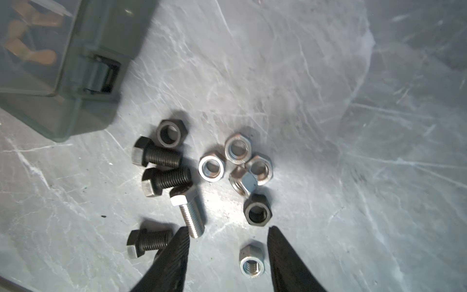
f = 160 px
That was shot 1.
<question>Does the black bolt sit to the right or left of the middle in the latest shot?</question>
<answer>Left</answer>
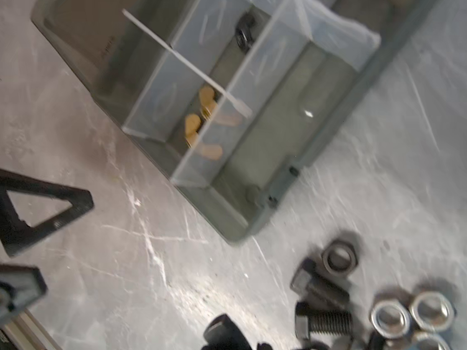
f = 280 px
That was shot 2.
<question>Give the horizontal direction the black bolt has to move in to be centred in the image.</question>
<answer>Left</answer>
